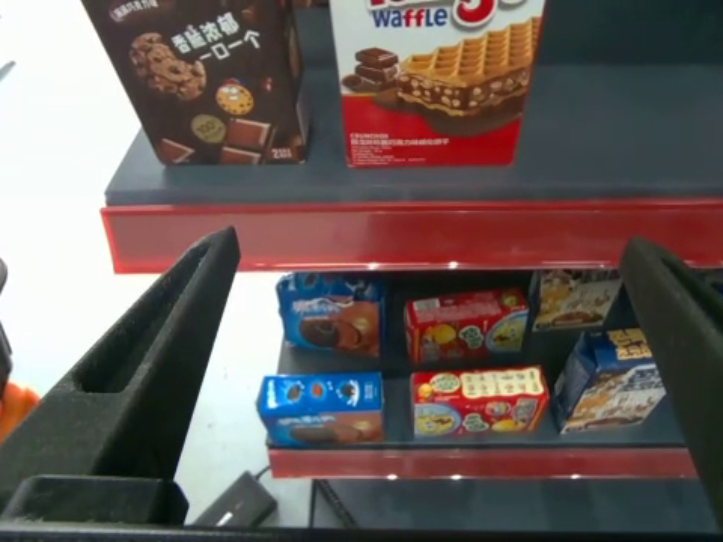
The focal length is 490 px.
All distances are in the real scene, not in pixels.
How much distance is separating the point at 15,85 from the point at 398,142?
204.7 centimetres

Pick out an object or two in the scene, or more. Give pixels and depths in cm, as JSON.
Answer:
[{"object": "red-and-white wafer box", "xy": [436, 76], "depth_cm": 23.0}, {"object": "dark cookie box", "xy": [202, 76], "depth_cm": 23.3}]

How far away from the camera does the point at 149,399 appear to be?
0.276 feet

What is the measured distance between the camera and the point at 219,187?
259 mm

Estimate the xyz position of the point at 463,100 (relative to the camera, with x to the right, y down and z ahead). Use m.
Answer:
(0.050, -0.084, 0.239)

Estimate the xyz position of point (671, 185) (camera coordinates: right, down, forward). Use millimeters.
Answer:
(164, -45, 250)

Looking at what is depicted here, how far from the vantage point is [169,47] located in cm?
22.3

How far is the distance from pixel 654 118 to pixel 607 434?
1.247 feet

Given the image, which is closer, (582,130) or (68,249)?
(582,130)

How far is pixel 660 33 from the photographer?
360 mm

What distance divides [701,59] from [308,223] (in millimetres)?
307

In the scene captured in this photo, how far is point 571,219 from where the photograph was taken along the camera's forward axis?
0.248 metres

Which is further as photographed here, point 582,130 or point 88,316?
point 88,316

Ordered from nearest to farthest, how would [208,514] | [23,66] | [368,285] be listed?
[368,285] → [208,514] → [23,66]

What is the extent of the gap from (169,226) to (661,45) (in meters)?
0.361

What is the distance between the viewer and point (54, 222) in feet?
4.469

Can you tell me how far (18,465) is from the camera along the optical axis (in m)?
0.069

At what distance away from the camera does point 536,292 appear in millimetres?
555
